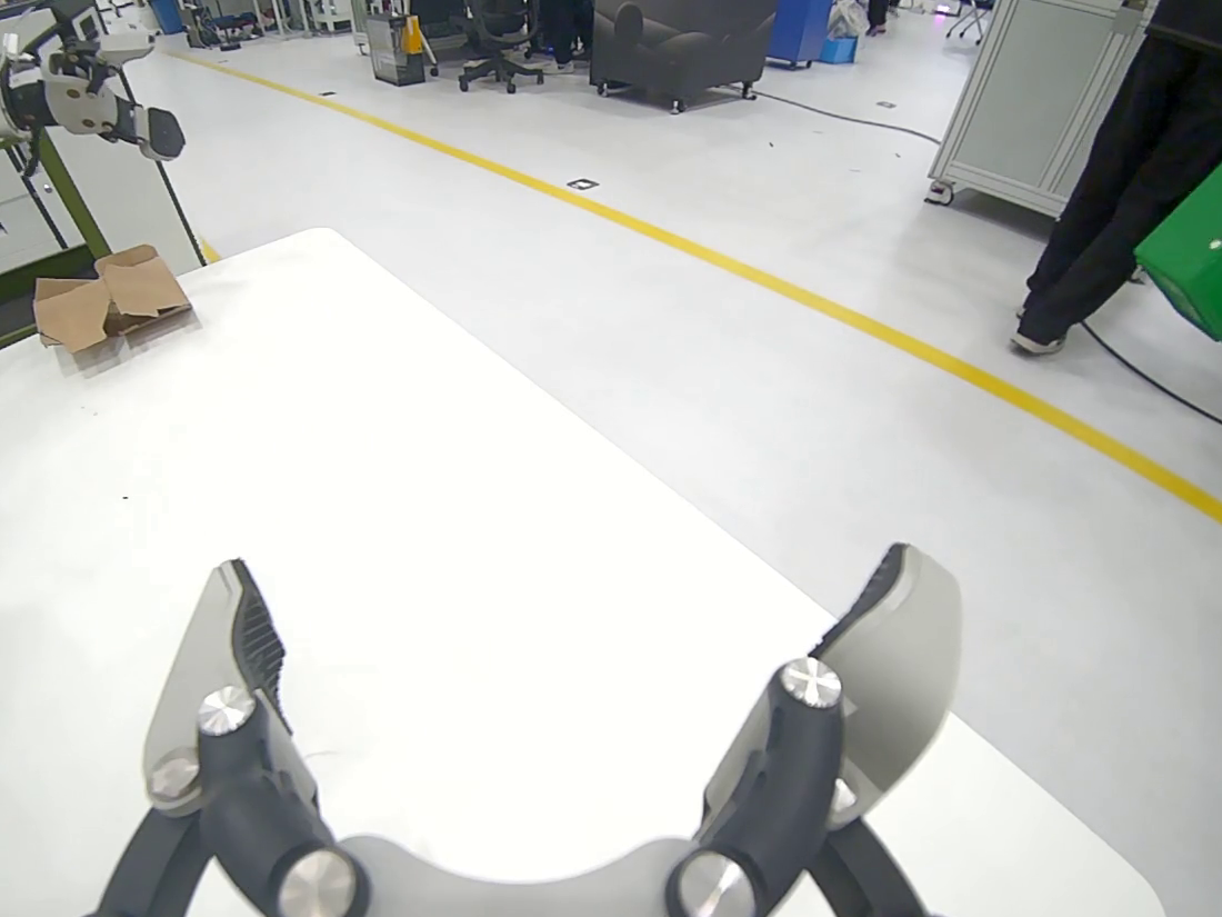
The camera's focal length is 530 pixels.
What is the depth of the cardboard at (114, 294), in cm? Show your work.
Physical size ≈ 13.9 cm
Edges: (37, 324), (171, 272)
Size in the image = √((171 - 37)² + (324 - 272)²) = 144 px
Depth = focal length × physical size / size in the image = 530 × 13.9 / 144 = 51.2 cm
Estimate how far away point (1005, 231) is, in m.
2.100
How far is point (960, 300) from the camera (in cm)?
176.4
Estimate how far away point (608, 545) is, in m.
0.375
